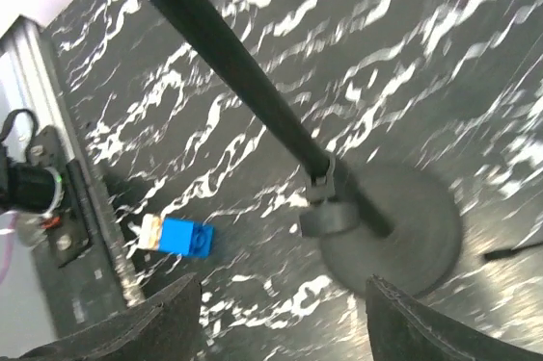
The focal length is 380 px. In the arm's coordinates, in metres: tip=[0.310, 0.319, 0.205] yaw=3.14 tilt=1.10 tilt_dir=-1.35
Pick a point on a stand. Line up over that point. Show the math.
Stand: at (385, 219)
Going straight down, the gripper lands at: (373, 293)
Gap right in the picture ≈ 0.015 m
Gap up in the picture ≈ 0.060 m
Picture right, in the arm's axes = (cos(yaw), sin(yaw)) = (cos(3.14), sin(3.14)) = (-1.000, 0.002)
Picture up, in the arm's axes = (-sin(yaw), cos(yaw)) = (-0.002, -1.000)
Move = gap right · picture right + gap up · picture up = 0.015 · (-1.000, 0.002) + 0.060 · (-0.002, -1.000) = (-0.015, -0.060) m
Goal = tip + move = (0.310, 0.319) + (-0.015, -0.060) = (0.295, 0.259) m
Distance to move = √((-0.015)² + (-0.060)²) = 0.062 m
Lined up before moving (within 0.02 m)? 0.062 ≥ 0.02, so no
